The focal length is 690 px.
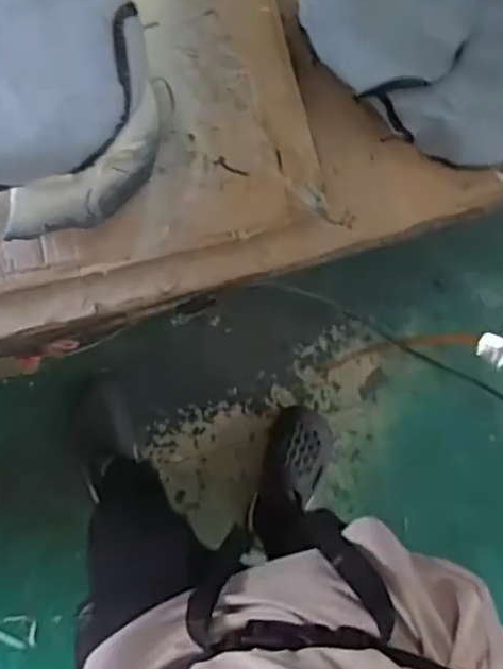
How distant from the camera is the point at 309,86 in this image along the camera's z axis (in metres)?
0.686

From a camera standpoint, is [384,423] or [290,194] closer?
[290,194]

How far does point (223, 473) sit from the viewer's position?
4.783ft

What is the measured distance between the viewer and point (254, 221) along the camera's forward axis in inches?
26.33

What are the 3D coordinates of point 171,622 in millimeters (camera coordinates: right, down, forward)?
(-61, 217, 547)

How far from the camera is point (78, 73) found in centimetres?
51.5

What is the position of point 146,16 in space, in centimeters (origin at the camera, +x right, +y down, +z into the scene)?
(-10.7, -32.5, 66.9)

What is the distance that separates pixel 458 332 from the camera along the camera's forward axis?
1438mm

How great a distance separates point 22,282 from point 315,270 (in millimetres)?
822

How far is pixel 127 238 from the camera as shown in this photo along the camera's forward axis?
674 mm

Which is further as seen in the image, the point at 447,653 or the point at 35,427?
the point at 35,427

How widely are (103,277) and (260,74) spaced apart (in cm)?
26.0

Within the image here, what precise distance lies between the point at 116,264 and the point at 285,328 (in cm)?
78.3

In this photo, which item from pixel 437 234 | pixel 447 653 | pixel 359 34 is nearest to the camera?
pixel 447 653

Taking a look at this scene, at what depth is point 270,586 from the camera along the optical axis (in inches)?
22.22

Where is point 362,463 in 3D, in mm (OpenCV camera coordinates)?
(225, 260, 1459)

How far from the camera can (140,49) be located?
1.826ft

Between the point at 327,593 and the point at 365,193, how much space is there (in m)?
0.384

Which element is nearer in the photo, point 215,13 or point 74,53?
point 74,53

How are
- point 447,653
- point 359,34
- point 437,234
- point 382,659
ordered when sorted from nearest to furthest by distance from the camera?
point 382,659
point 447,653
point 359,34
point 437,234

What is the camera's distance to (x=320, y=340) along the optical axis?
1452 mm

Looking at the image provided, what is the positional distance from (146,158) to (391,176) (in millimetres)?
257

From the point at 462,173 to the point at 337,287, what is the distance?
0.712 meters
